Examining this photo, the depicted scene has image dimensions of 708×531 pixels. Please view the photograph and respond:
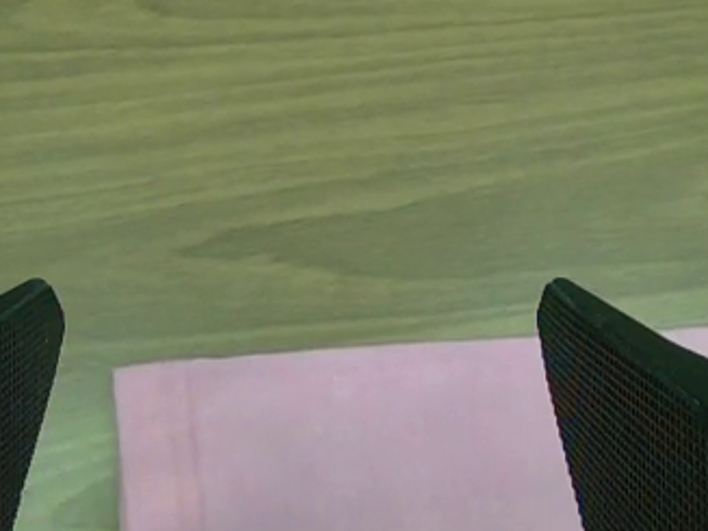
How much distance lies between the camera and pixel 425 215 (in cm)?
29.2

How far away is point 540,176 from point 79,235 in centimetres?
16.0

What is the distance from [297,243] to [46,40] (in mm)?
115

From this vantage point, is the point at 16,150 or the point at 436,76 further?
the point at 436,76

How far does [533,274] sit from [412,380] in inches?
2.22

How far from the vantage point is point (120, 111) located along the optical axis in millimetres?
287

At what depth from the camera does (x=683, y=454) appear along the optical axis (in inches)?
3.65

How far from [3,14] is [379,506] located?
210mm

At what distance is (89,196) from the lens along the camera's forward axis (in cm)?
27.8

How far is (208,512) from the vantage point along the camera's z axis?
10.27 inches

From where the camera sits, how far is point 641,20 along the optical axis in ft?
1.061

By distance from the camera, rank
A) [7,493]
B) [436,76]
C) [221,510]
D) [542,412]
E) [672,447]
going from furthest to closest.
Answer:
[436,76], [542,412], [221,510], [7,493], [672,447]

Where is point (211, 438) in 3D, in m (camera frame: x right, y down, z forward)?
(-0.044, 0.053, 0.266)

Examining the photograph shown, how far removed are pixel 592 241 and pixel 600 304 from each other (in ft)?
0.578

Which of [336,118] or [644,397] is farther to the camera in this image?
[336,118]

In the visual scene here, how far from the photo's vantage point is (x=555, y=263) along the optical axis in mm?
295

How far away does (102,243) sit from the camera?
275 mm

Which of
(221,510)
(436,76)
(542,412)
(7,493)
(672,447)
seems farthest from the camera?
(436,76)

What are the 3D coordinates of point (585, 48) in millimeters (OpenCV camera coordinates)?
(88, -82, 317)

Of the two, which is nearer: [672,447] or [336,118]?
[672,447]

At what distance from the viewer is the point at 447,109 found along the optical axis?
0.995ft

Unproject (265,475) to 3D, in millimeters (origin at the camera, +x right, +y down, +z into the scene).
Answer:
(-27, 64, 265)

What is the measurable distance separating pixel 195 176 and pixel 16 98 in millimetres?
68
